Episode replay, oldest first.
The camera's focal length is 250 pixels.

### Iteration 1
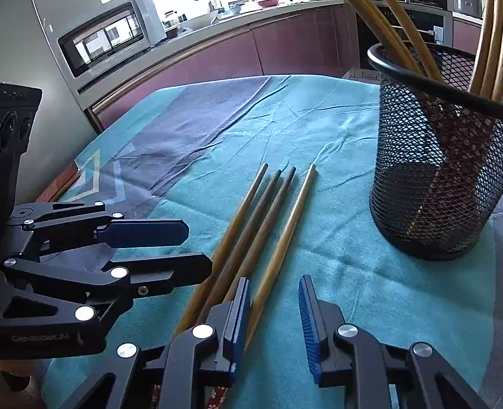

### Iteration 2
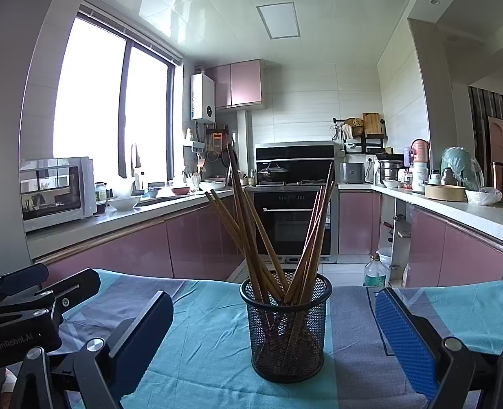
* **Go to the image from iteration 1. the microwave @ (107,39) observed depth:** 59.5 centimetres
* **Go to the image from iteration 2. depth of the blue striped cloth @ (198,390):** 19.9 centimetres
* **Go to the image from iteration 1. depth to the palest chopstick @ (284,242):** 14.5 centimetres
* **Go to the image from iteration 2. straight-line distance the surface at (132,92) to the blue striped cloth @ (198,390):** 219.1 centimetres
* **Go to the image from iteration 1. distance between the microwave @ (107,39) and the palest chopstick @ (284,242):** 88.9 centimetres
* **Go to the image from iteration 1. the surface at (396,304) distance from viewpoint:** 10.4 centimetres
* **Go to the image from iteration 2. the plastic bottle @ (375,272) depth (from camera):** 156.7 centimetres
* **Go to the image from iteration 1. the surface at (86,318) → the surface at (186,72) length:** 81.3 centimetres
